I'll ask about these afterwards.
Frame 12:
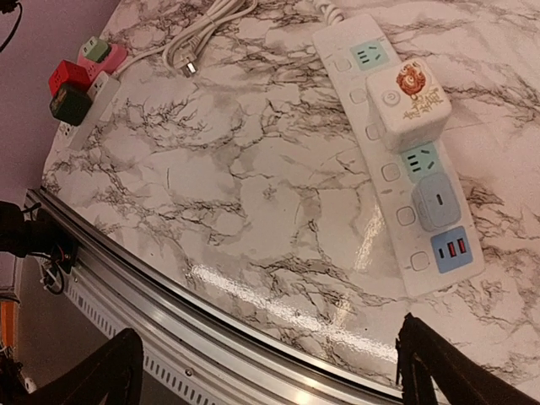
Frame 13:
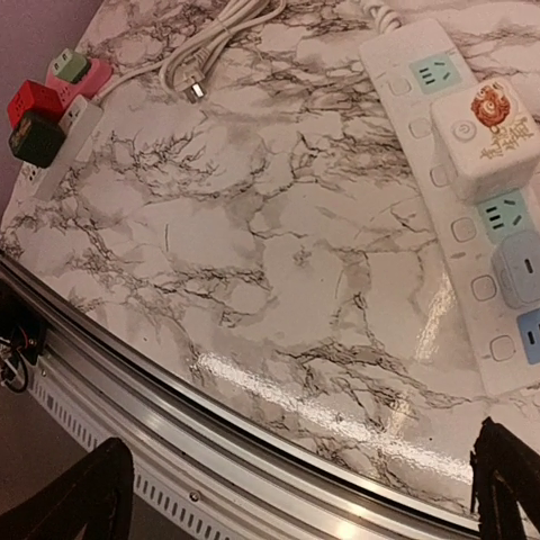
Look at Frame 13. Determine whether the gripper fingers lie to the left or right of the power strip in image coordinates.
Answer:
Left
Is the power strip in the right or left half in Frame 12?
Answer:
Right
